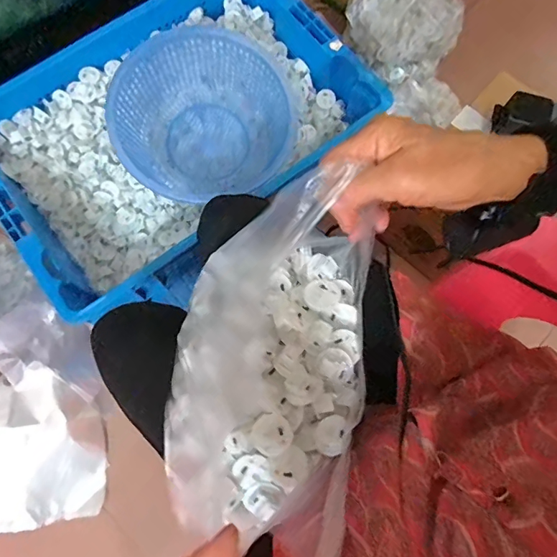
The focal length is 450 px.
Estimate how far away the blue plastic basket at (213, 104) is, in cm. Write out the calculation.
Edge pixels: (105, 114), (298, 114)
Actual size ≈ 31.3 cm
Size in the image = 298 − 105 = 193 px
Depth = focal length × actual size ÷ size in the image = 450 × 31.3 ÷ 193 = 73.0 cm
